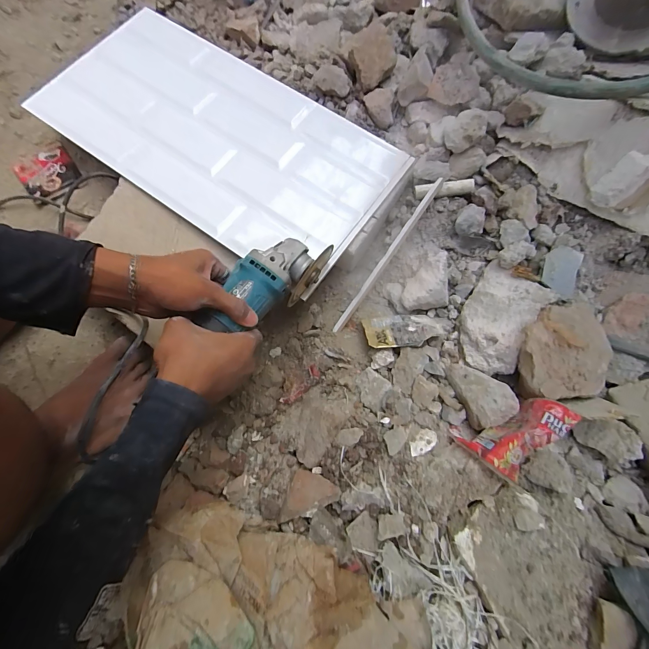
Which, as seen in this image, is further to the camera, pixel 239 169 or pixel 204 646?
pixel 239 169

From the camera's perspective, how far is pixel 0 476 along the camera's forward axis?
0.540 ft

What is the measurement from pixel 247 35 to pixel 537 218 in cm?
68.2

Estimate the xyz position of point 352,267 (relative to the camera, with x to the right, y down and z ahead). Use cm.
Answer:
(4.7, -9.7, 56.5)

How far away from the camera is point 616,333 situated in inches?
17.50

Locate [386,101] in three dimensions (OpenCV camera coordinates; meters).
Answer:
(0.109, -0.392, 0.581)

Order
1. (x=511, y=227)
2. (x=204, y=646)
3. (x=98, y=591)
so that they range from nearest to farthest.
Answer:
(x=98, y=591) → (x=204, y=646) → (x=511, y=227)

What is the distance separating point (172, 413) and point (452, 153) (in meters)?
0.54

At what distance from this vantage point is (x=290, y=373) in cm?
49.1

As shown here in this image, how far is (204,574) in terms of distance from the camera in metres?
0.33

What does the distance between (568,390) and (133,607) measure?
526 mm

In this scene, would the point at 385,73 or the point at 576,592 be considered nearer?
the point at 576,592

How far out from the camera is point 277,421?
471 mm

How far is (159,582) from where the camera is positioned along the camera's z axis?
0.34 m

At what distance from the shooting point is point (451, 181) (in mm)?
520

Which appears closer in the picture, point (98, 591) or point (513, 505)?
point (98, 591)

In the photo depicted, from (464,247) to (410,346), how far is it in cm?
19.6

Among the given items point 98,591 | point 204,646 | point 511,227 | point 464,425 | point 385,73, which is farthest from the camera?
point 385,73

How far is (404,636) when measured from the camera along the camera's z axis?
0.29 m

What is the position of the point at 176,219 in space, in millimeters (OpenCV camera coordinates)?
(-229, -163, 511)

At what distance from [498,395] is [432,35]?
2.048 ft

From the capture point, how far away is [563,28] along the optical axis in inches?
20.16

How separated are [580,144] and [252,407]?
59.7 centimetres
